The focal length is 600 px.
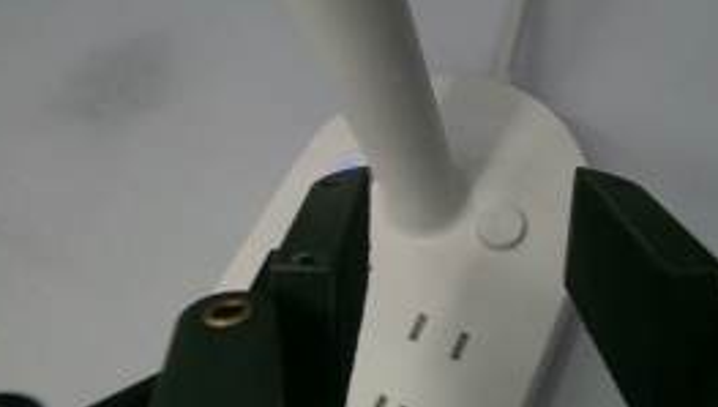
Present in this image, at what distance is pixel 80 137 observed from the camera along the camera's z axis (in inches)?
11.05

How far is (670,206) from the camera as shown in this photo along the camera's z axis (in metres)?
0.188

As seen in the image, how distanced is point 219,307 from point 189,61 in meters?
0.236

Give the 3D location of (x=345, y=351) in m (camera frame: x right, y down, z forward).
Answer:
(-0.002, 0.019, 0.078)

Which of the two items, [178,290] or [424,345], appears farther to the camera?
[178,290]

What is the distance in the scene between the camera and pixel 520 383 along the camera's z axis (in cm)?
15.1

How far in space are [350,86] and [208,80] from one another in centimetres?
17.2

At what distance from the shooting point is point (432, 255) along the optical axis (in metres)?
0.173

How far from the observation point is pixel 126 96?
11.24 inches

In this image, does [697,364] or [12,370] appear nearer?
[697,364]

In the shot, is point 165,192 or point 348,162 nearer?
point 348,162

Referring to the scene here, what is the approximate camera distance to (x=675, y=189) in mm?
190

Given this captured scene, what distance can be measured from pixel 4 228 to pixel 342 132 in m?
0.163

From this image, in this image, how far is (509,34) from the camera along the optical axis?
23.1cm

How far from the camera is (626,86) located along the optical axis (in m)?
0.213

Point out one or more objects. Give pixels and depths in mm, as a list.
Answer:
- small round button (498, 225): 170 mm

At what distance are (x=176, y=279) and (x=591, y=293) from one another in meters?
0.174

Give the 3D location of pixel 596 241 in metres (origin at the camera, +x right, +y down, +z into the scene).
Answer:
(0.037, 0.006, 0.089)
